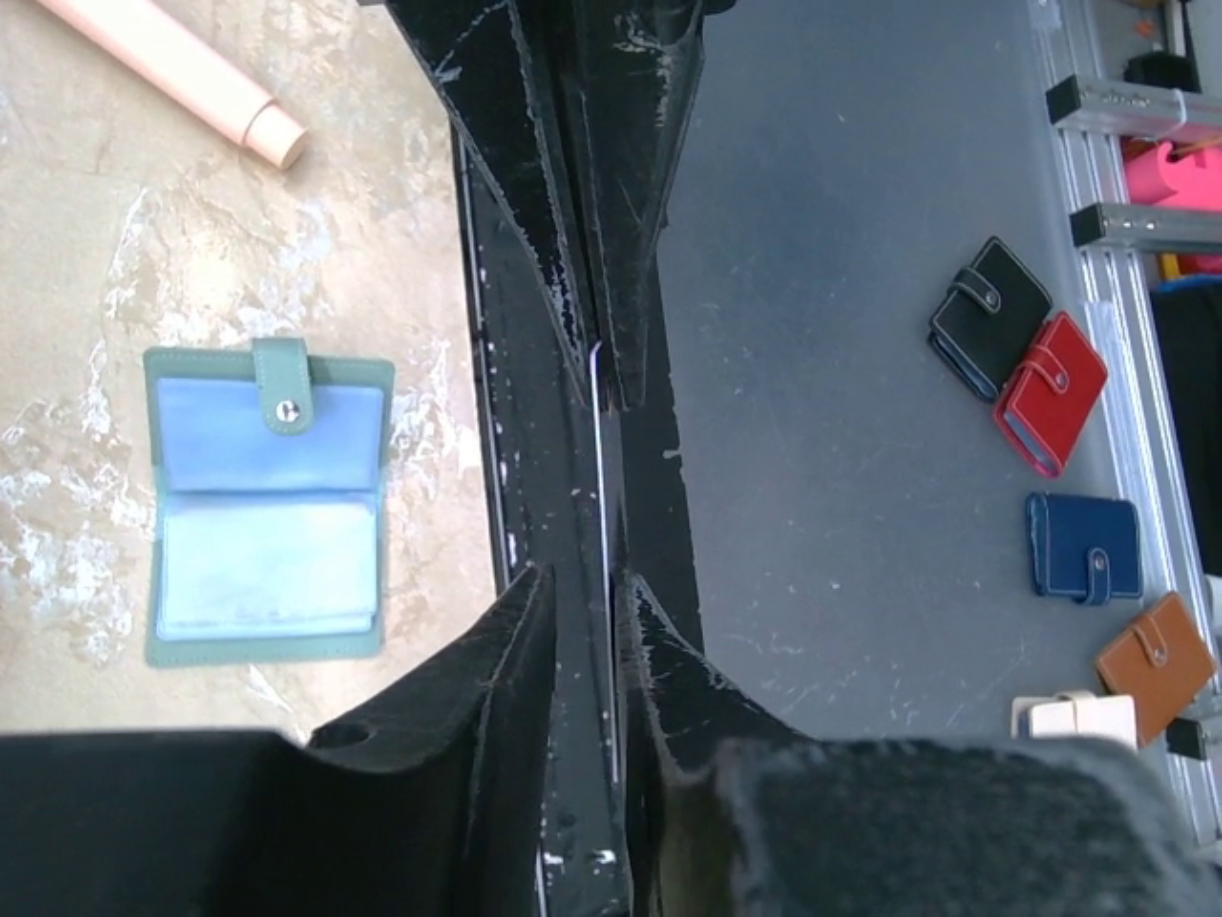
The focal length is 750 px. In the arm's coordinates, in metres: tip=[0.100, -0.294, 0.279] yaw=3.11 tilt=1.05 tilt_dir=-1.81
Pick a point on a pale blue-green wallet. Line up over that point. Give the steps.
Pale blue-green wallet: pixel (270, 430)
Going straight down, the gripper lands at: (431, 591)
Offset right in the image ≈ -0.079 m
Offset up in the image ≈ 0.068 m
Image right, in the arm's axes = (cos(yaw), sin(yaw)) = (cos(3.11), sin(3.11)) = (-1.000, 0.032)
Image up, in the arm's axes = (-sin(yaw), cos(yaw)) = (-0.032, -1.000)
Move = offset right · image right + offset up · image up = -0.079 · (-1.000, 0.032) + 0.068 · (-0.032, -1.000) = (0.077, -0.071) m
Target = tip + move = (0.100, -0.294) + (0.077, -0.071) = (0.177, -0.365) m
Length of the move = √(0.077² + (-0.071)²) = 0.105 m
Lined up already (within 0.02 m)? 0.105 ≥ 0.02, so no
